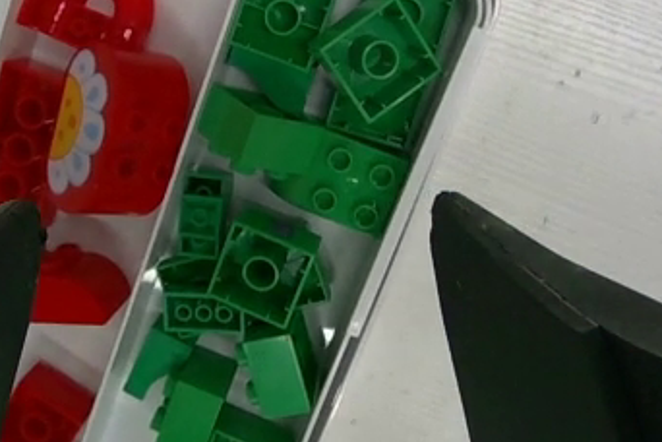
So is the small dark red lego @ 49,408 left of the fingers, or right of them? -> Left
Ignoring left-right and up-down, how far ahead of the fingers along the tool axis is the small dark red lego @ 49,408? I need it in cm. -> About 2.9 cm
